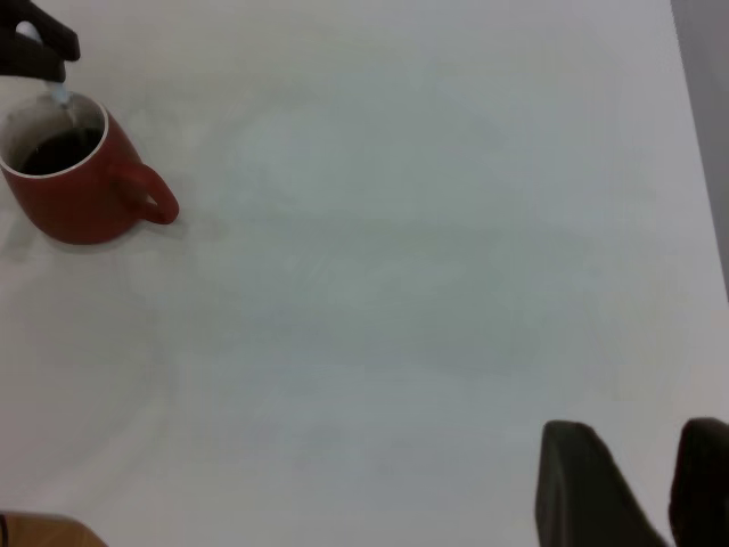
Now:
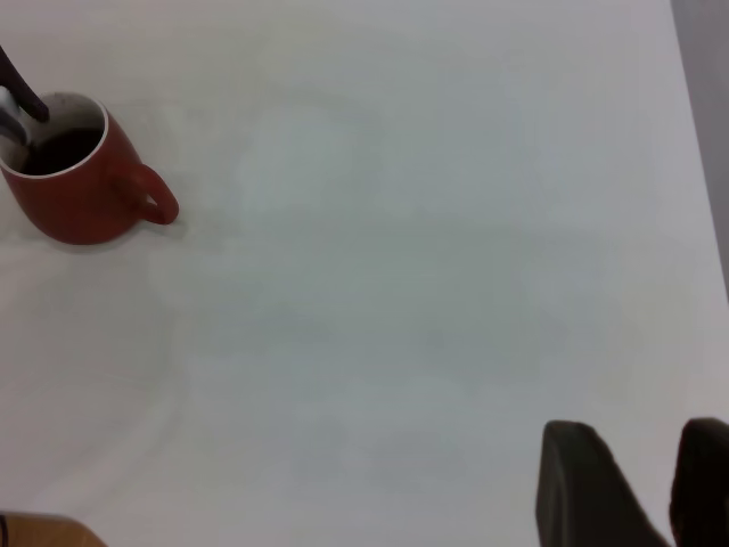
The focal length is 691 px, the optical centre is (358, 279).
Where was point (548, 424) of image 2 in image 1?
[547, 424]
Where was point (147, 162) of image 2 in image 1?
[147, 161]
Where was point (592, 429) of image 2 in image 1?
[592, 429]
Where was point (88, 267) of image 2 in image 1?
[87, 266]
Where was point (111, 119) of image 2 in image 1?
[111, 119]
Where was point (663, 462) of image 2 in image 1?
[662, 461]
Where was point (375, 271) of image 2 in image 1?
[374, 271]
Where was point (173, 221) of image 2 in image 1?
[173, 221]
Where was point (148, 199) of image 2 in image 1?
[148, 199]
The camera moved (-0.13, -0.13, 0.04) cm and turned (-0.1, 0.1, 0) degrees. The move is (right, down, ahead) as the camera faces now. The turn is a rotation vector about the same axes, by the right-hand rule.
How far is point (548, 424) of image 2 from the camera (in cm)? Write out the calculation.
Same point in image 1: (547, 424)
Lens distortion: small
With the camera's turn undone = (547, 424) rotated by (0.1, -0.1, 0) degrees = (546, 423)
Shift in x = 546 − 548 = -2 px, too small to triangulate
Estimated depth ≈ 48.6 cm
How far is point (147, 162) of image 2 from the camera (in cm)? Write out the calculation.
Same point in image 1: (147, 161)
Lens distortion: small
With the camera's turn undone = (147, 161) rotated by (0.1, -0.1, 0) degrees = (146, 160)
Shift in y = 160 − 162 = -2 px, too small to triangulate
Estimated depth ≈ 59.3 cm
